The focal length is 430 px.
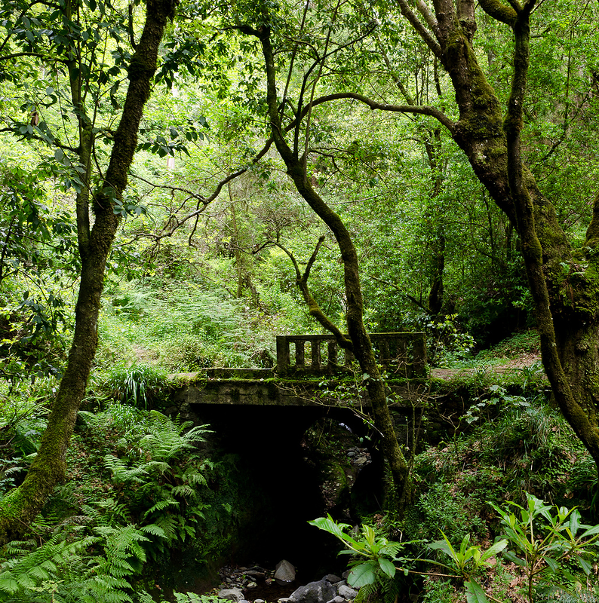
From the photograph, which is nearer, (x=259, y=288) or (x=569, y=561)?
(x=569, y=561)

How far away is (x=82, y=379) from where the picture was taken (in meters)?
2.84

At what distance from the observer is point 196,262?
12.6 metres

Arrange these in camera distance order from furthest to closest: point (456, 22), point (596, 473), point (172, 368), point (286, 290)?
point (286, 290), point (172, 368), point (456, 22), point (596, 473)

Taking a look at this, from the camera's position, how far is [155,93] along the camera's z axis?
8.31m

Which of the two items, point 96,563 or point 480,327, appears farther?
point 480,327

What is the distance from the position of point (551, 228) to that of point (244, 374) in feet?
15.5

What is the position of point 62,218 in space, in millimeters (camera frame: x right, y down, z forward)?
(-2024, -705, 3707)

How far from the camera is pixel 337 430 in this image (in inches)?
425

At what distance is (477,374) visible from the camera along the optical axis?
232 inches

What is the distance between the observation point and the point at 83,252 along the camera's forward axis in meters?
2.92

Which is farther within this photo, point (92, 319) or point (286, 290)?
point (286, 290)

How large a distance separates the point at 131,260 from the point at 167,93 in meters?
1.65

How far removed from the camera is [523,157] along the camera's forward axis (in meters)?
8.23

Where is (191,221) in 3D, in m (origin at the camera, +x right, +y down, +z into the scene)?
(-3.13, -2.34, 12.66)

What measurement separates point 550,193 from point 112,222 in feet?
26.6

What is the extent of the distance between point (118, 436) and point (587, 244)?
6.41m

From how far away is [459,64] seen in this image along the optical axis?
16.5 feet

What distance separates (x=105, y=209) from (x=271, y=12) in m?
3.39

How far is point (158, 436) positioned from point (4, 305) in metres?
3.07

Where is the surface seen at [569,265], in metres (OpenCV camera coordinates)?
(2.57, -0.34, 4.12)

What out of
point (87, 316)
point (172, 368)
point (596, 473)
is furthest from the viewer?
point (172, 368)

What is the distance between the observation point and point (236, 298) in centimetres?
1179
